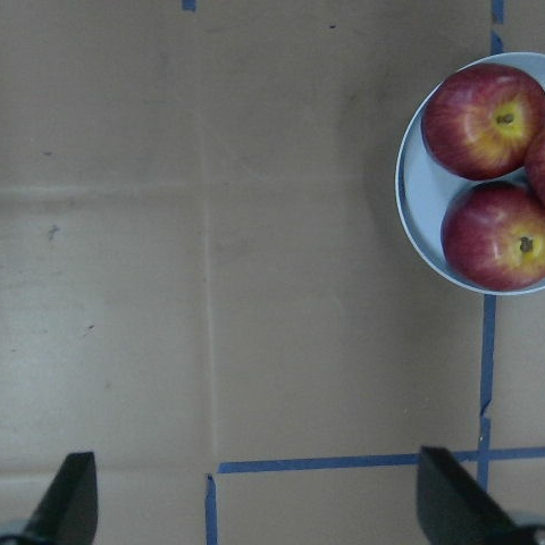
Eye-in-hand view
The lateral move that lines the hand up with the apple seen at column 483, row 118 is 0.161m to the right.
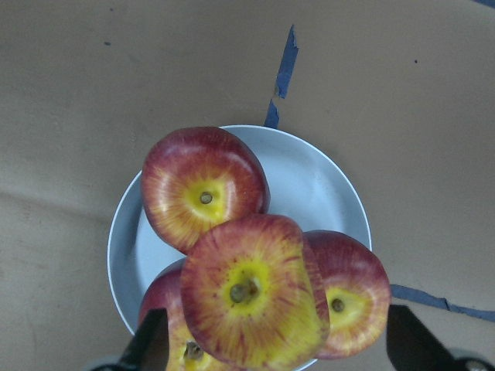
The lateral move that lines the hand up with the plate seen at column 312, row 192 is 0.033m to the right.
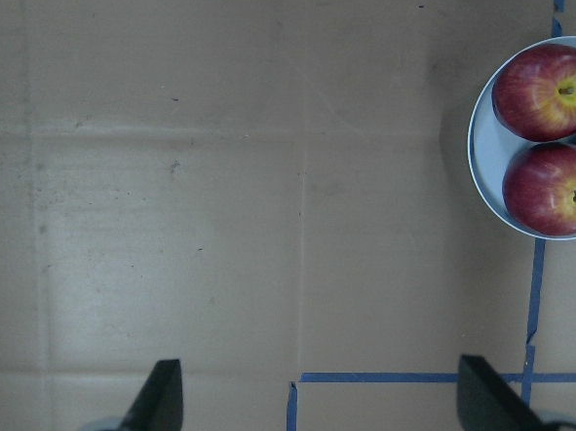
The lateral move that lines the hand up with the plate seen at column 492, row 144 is 0.178m to the right.
